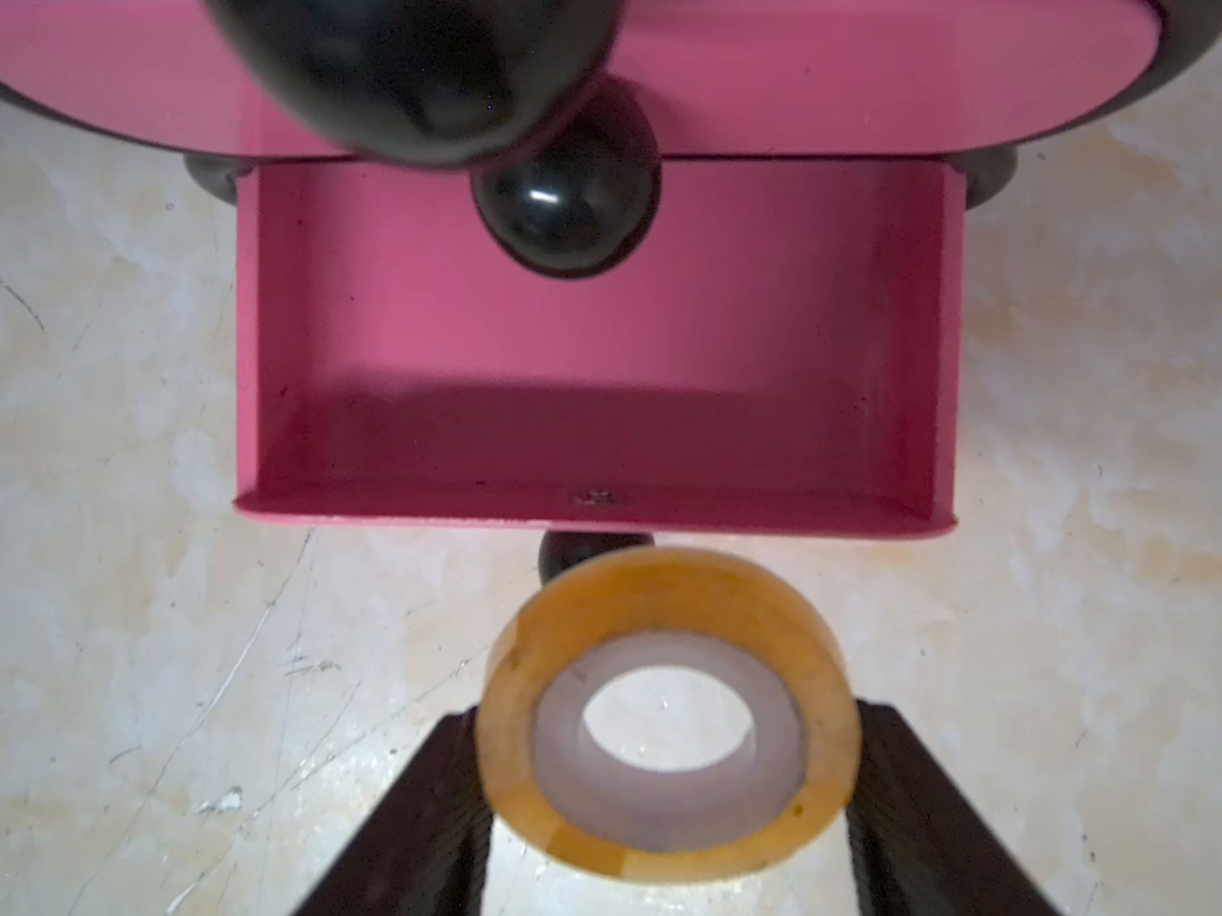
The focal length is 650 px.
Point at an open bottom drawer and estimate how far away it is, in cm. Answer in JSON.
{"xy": [588, 345], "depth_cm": 18.5}
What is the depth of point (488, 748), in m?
0.093
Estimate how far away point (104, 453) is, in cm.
20.8
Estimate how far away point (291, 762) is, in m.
0.201
